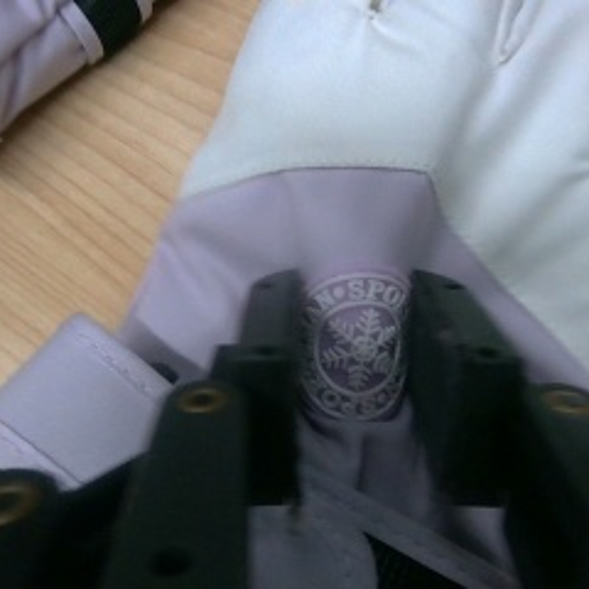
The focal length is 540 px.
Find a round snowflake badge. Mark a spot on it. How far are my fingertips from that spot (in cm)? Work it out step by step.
Where the fingertips would meet: pixel (343, 325), depth ≈ 11.2 cm
Round snowflake badge: pixel (352, 347), depth ≈ 9.3 cm
Ahead = object depth - fingertip depth = 9.3 - 11.2 = -1.9 cm
Right of the fingertips ≈ 0.0 cm
Down from the fingertips ≈ 0.3 cm
Distance = sqrt(ahead^2 + right^2 + down^2) = sqrt((-1.9)^2 + 0.0^2 + 0.3^2) = 1.9 cm
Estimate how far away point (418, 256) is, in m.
0.096
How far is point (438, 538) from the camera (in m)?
0.085
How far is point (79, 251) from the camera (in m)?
0.142
